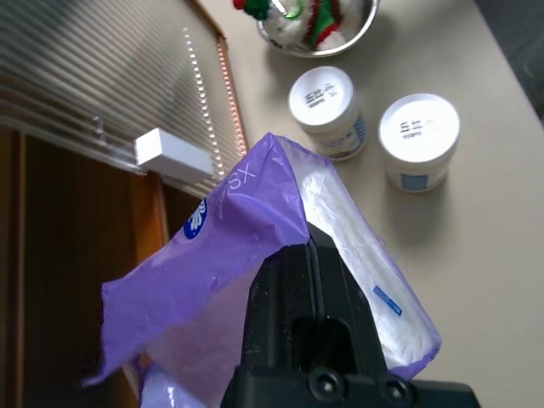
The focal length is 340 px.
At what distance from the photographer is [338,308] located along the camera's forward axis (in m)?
0.069

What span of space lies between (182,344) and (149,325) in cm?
1.7

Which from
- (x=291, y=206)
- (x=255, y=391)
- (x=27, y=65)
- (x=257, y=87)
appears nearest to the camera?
(x=255, y=391)

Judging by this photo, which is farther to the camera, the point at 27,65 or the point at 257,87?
the point at 257,87

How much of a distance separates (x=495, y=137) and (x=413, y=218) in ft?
0.342

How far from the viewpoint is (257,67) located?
0.442 metres

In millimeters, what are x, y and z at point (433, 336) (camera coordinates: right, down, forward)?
(58, 47, 119)

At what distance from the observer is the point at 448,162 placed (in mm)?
264

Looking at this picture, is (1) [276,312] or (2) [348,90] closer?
(1) [276,312]

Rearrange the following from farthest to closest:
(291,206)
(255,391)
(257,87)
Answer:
(257,87) → (291,206) → (255,391)

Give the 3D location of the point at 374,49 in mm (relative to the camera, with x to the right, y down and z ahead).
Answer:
(116, -177, 378)

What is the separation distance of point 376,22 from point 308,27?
82 millimetres

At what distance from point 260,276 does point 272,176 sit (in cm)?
3.3

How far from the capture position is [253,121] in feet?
1.395

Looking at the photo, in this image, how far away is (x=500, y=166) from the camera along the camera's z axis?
0.298 meters

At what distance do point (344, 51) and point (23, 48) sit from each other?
32.0 cm

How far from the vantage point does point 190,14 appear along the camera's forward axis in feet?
1.311

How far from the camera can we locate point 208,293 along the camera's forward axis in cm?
9.2

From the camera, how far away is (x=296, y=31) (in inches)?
14.79

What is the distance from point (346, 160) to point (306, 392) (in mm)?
321

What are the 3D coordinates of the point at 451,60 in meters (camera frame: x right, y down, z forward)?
(0.184, -0.148, 0.340)

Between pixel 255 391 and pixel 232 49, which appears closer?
pixel 255 391

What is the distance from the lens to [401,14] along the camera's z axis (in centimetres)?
37.6
